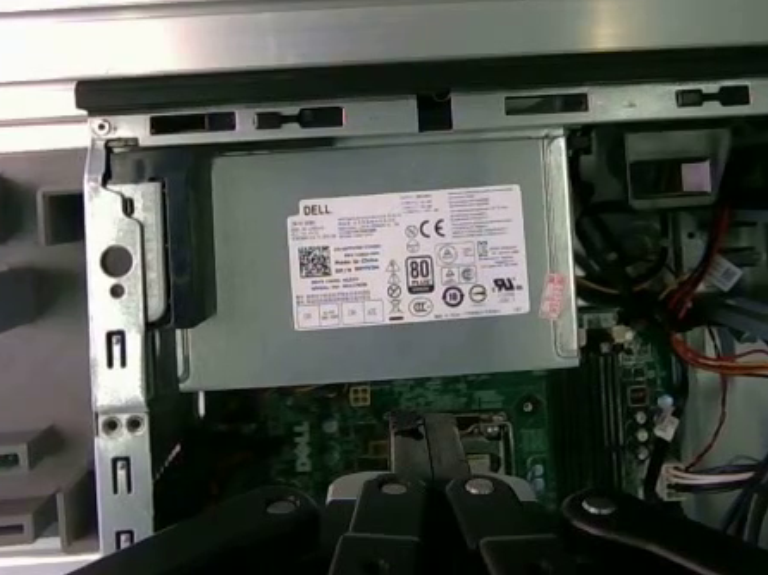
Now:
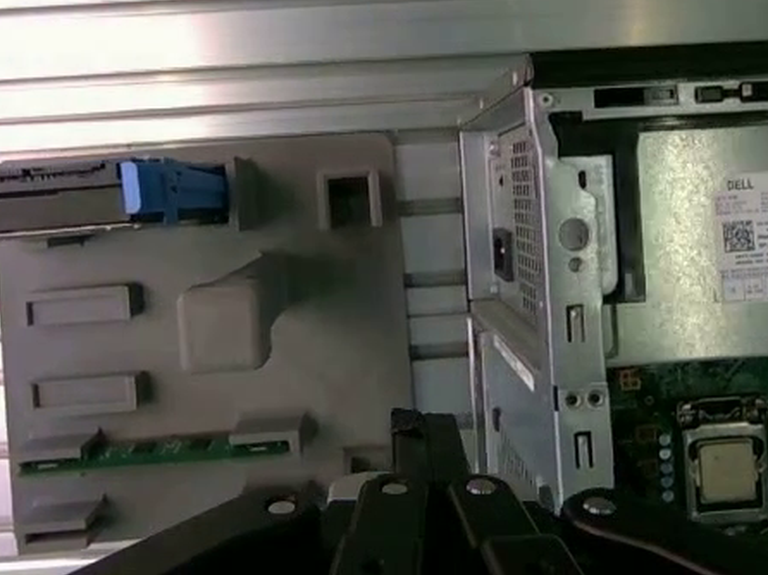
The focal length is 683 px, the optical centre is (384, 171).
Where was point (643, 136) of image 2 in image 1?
[218, 161]
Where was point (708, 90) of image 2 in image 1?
[266, 116]
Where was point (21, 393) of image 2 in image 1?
out of view
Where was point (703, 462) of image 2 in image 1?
hidden
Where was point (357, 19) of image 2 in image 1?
[111, 35]
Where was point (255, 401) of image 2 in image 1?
[2, 414]
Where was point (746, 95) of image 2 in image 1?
[306, 121]
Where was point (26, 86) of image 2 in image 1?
out of view
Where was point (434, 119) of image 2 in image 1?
hidden
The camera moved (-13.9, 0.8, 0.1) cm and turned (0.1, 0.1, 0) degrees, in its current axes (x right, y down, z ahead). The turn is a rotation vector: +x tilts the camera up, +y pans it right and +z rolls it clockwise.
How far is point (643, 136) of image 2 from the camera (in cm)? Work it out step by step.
Match in image 1: (218, 161)
Lens distortion: small
Corrected for the turn = (218, 161) rotated by (-0.1, -0.1, 0) degrees = (217, 162)
Shift in x = 217 - 643 = -426 px
Pixels from centre = 217 - 384 = -167 px
Depth = (focal length * move right - pixels from centre * move ahead) / shift = (683 * (-13.9) - (-167) * 0.1) / (-426) = (-9493.7 - (-16.7)) / (-426) = -9477 / (-426) = 22.2 cm
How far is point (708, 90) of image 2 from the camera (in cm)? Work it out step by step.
Match in image 1: (266, 116)
Lens distortion: small
Corrected for the turn = (266, 116) rotated by (-0.1, -0.1, 0) degrees = (265, 117)
Shift in x = 265 - 708 = -443 px
Pixels from centre = 265 - 384 = -119 px
Depth = (focal length * move right - pixels from centre * move ahead) / shift = (683 * (-13.9) - (-119) * 0.1) / (-443) = (-9493.7 - (-11.9)) / (-443) = -9481.8 / (-443) = 21.4 cm
